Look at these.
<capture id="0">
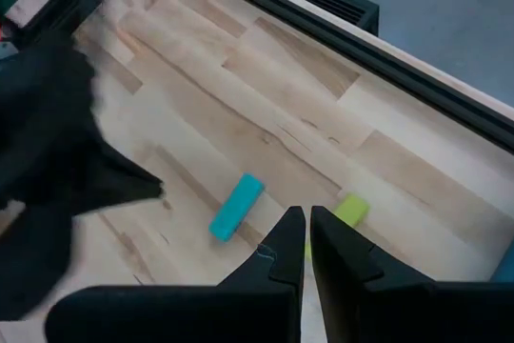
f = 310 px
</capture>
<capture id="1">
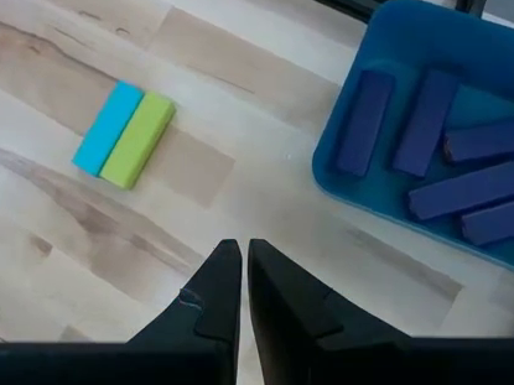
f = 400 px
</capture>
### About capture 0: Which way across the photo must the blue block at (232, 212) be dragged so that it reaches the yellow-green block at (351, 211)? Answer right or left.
Right

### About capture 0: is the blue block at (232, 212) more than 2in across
No

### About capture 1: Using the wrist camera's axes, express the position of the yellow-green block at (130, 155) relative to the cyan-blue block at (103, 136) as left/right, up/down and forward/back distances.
0.9in right, 0.6in down and 0.2in back

